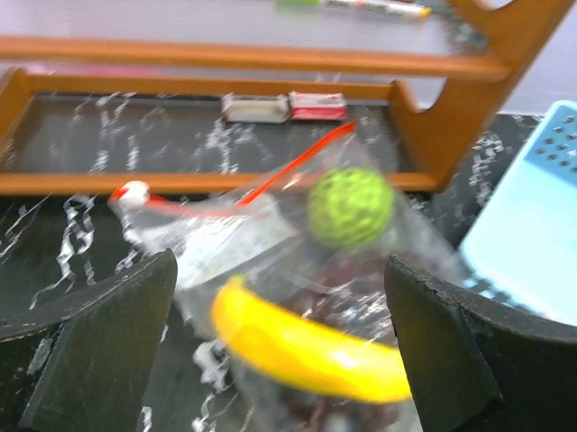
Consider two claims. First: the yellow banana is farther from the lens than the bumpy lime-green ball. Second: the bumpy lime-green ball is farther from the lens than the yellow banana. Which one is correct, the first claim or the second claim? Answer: the second claim
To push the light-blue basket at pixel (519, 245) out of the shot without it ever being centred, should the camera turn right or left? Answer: left
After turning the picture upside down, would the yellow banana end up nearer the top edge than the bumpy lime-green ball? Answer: yes
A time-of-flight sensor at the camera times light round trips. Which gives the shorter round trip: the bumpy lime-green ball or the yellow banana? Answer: the yellow banana
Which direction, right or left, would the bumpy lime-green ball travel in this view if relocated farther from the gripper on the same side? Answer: right
